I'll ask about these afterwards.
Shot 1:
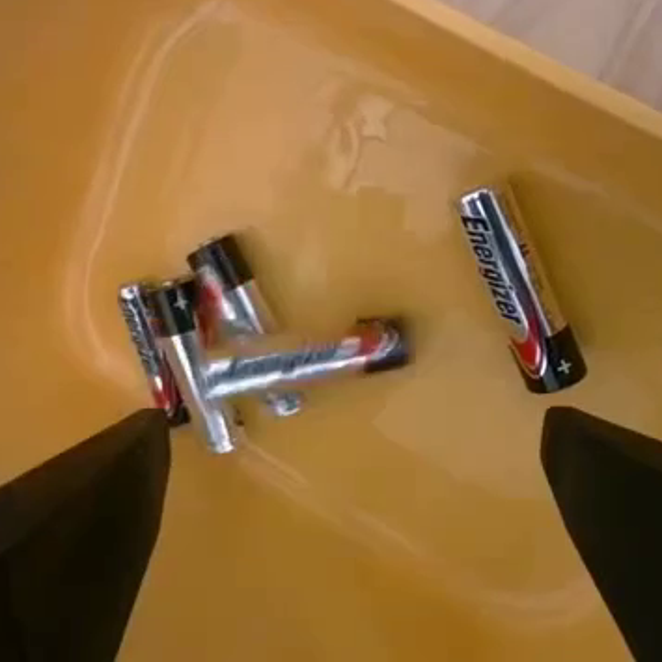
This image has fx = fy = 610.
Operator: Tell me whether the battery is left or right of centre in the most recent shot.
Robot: right
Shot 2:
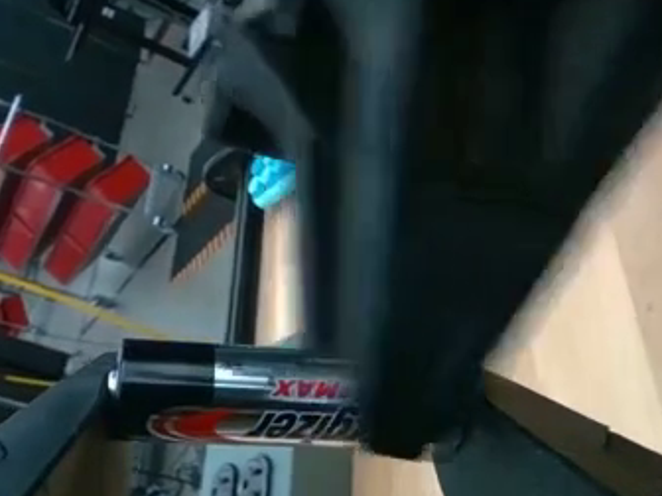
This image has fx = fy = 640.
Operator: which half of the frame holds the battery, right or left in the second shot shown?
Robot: left
